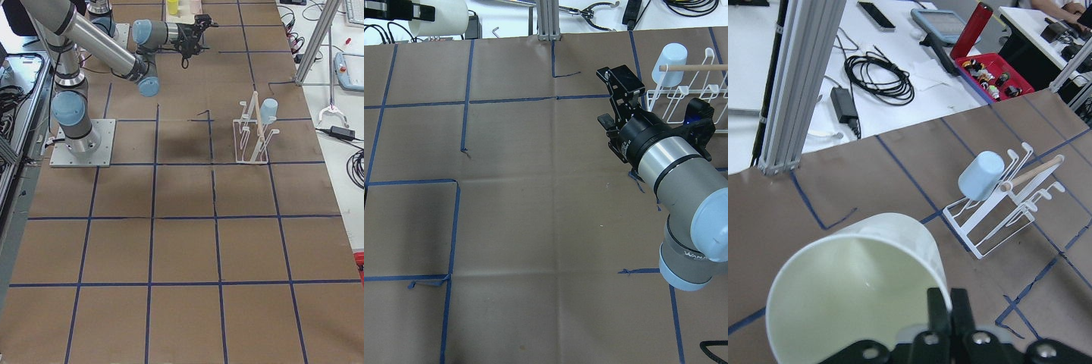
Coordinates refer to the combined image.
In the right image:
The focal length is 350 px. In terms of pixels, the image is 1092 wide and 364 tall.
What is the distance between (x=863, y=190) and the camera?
712mm

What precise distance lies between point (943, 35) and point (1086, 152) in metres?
0.712

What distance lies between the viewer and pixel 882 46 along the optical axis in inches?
48.44

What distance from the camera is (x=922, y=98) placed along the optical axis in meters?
1.144

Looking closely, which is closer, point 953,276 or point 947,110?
point 953,276

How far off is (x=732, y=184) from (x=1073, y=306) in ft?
2.386

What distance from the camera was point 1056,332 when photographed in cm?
69.1

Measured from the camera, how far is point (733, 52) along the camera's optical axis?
91.3 cm

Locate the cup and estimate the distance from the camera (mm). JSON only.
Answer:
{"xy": [854, 296], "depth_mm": 208}

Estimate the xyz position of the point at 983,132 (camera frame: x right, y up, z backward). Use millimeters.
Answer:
(218, 147, -1031)

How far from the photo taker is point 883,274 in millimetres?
220

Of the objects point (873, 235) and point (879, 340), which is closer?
point (873, 235)

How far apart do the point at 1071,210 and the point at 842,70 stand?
77.8cm

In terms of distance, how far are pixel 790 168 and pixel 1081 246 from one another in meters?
0.733

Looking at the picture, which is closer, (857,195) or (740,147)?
(857,195)

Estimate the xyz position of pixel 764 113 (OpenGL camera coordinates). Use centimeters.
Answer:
(-22.9, 10.8, -56.6)

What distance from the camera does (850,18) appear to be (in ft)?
4.113

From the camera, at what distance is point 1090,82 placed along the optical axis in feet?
6.089
